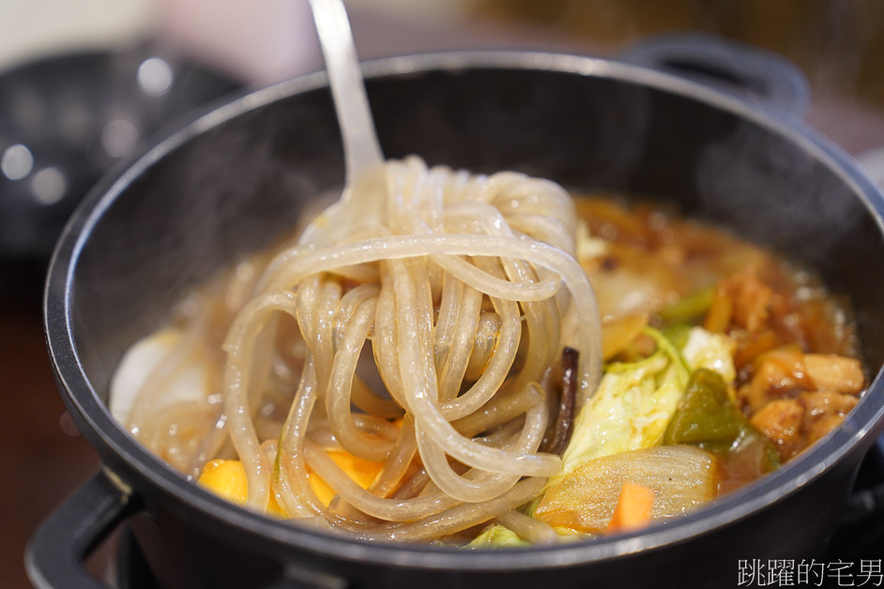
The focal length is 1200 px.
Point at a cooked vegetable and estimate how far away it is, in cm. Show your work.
Location: (639, 468)
Edges: (536, 507), (714, 466)
Apparent size = sqrt((714 - 536)^2 + (507 - 466)^2) = 183 px
Physical size: about 4.1 cm
Depth = focal length * physical size / apparent size = 1200 * 4.1 / 183 = 26.9 cm
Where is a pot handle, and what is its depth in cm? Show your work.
Location: (726, 68)
Edges: (627, 48), (809, 91)
Apparent size = sqrt((809 - 627)^2 + (91 - 48)^2) = 187 px
Physical size: about 5.9 cm
Depth = focal length * physical size / apparent size = 1200 * 5.9 / 187 = 37.9 cm
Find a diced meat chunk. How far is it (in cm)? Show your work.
Location: (783, 425)
Edges: (771, 400), (795, 454)
Apparent size = sqrt((795 - 771)^2 + (454 - 400)^2) = 59 px
Physical size: about 1.4 cm
Depth = focal length * physical size / apparent size = 1200 * 1.4 / 59 = 28.5 cm
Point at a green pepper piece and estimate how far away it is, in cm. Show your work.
Location: (715, 420)
Edges: (681, 398), (779, 464)
Apparent size = sqrt((779 - 681)^2 + (464 - 398)^2) = 118 px
Physical size: about 2.9 cm
Depth = focal length * physical size / apparent size = 1200 * 2.9 / 118 = 29.5 cm
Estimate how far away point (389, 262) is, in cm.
28.6
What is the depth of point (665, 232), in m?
0.383
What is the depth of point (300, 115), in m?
0.361
